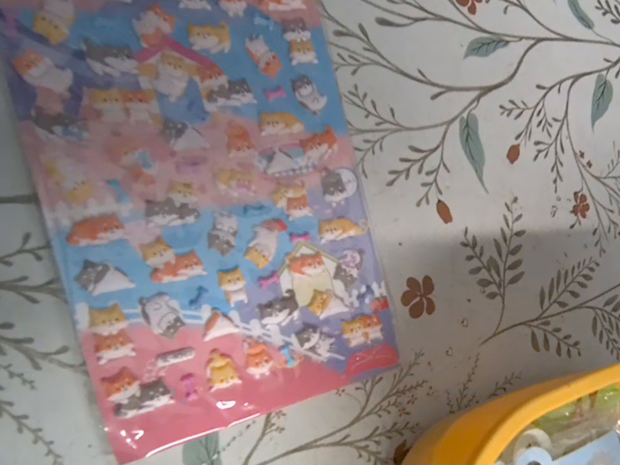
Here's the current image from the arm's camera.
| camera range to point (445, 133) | 22.9 centimetres. |
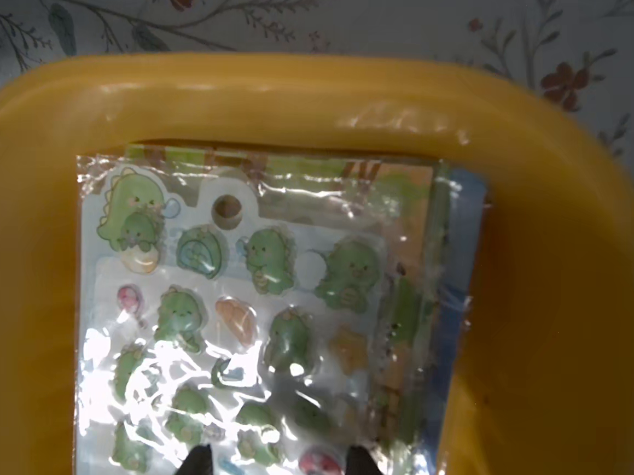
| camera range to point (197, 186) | 10.3 centimetres. |
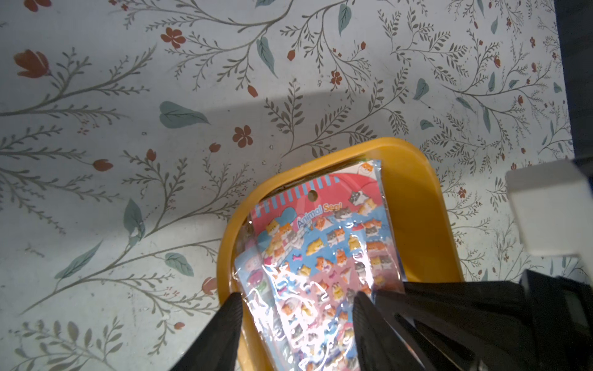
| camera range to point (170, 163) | 14.7 centimetres. |
